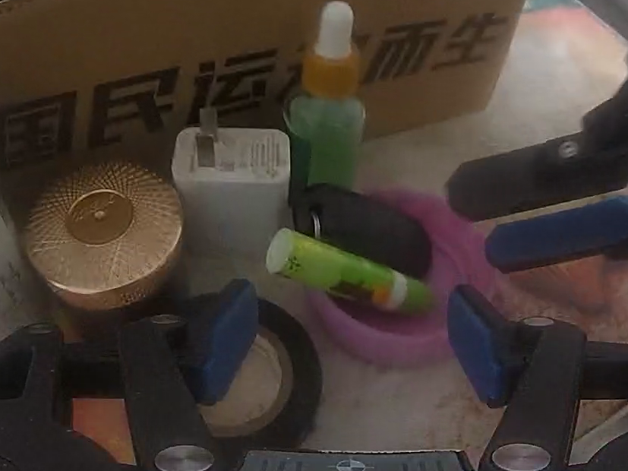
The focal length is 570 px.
Q: To set a cup at the far right of the pair in the image, next to which object should it go, the gold jar or the white charger?
A: The white charger
Q: For someone behind the camera facing the same way, is the gold jar on their right-hand side?
A: No
